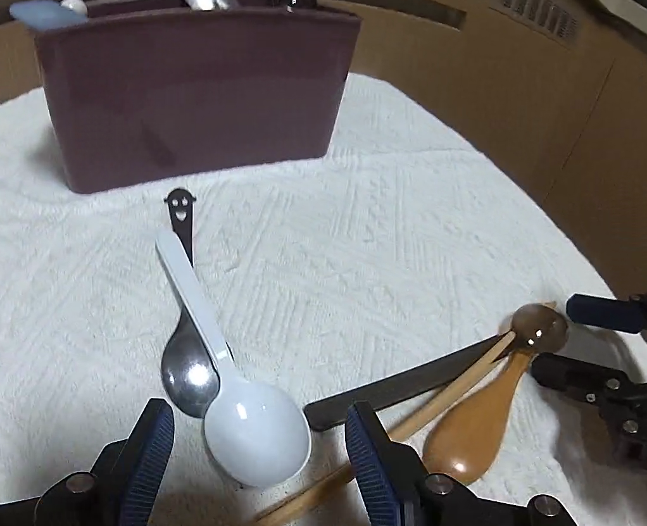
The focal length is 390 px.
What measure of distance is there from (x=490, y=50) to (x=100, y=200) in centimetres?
55.5

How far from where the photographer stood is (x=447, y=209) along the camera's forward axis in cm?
25.8

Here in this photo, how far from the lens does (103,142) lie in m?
0.177

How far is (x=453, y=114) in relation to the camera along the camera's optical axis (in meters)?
0.545

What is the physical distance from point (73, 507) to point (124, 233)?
0.150m

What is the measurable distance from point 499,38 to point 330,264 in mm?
516

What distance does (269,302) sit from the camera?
17.0 centimetres

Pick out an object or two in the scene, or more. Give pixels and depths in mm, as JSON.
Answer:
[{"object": "maroon utensil holder", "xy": [192, 90], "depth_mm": 183}, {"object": "metal spoon", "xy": [188, 370], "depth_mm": 131}, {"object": "white spoon", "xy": [249, 419], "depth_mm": 124}]

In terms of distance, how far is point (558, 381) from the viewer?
16.2 centimetres

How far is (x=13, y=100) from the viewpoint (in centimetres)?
24.8

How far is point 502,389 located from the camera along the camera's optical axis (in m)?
0.158

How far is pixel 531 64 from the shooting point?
537mm

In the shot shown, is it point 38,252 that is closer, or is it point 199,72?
point 38,252

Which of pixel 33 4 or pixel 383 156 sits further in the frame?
pixel 383 156

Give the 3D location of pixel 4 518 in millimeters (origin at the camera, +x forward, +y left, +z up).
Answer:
(47, 65, -53)

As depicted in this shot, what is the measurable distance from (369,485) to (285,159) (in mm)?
210

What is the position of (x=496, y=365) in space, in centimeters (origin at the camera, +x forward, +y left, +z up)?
(17.3, -8.6, -4.7)

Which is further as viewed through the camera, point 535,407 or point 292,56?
point 292,56
